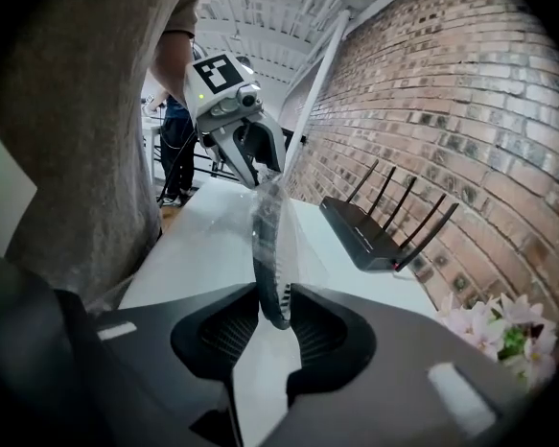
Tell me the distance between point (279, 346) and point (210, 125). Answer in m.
About 0.279 m, straight-line.
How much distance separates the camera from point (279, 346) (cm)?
It's roughly 13.1 cm from the lens.
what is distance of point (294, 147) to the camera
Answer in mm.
Maybe 1381 mm.
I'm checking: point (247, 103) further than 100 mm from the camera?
yes
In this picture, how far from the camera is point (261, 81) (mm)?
Roughly 3249 mm from the viewpoint.
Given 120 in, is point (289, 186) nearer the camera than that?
yes
